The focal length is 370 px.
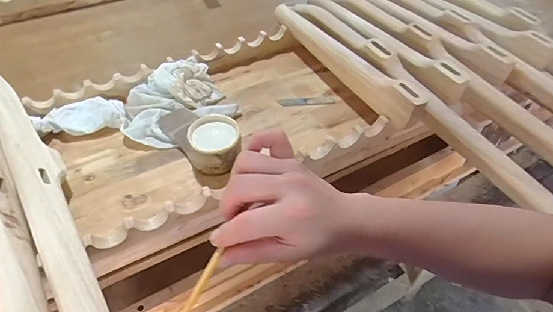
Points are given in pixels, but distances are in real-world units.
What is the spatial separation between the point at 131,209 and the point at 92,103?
219mm

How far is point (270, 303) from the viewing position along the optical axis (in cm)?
63.4

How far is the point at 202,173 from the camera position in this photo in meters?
0.57

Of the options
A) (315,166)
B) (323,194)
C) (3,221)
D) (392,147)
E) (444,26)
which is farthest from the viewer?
(444,26)

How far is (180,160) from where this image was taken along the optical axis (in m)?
0.59

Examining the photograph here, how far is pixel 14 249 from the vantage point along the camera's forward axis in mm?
419

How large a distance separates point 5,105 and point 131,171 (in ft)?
0.73

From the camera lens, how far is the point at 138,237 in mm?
471

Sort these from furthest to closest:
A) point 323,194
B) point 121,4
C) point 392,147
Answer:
point 121,4, point 392,147, point 323,194

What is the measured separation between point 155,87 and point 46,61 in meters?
0.34

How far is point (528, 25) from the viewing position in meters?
0.69

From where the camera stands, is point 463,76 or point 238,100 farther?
point 238,100

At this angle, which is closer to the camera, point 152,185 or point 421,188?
point 152,185

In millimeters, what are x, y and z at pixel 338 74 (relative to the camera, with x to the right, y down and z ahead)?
(113, -149, 679)

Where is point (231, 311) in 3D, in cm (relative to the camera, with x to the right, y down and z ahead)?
(-7.7, 26.1, 62.7)

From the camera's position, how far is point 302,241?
11.00 inches

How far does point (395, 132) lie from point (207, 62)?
0.38 meters

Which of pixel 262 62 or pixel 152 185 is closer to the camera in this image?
pixel 152 185

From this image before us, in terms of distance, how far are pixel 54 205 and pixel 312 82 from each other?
48.2cm

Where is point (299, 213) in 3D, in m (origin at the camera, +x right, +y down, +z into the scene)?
(0.016, 0.040, 0.261)

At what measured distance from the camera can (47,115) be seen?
0.62 metres

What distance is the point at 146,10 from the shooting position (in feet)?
3.10

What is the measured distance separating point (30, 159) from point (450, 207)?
20.53 inches
